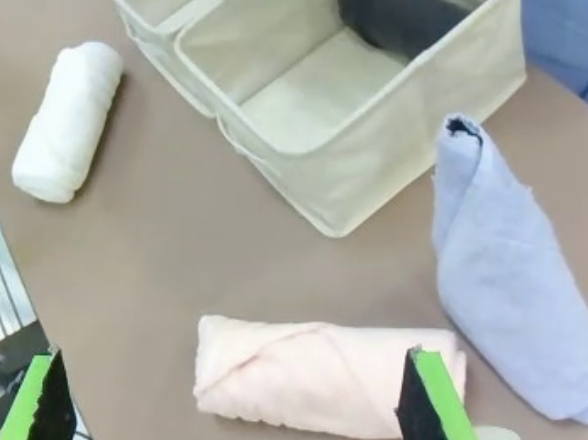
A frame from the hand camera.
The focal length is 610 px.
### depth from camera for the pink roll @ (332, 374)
45.2cm.

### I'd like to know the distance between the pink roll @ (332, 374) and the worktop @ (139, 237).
29.7cm.

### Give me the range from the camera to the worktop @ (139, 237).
65.2cm.

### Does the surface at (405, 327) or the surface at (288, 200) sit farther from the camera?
The surface at (288, 200).

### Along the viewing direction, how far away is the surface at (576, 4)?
53.9cm.

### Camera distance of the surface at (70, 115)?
67.6cm.

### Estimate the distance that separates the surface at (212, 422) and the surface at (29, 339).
38.2cm.

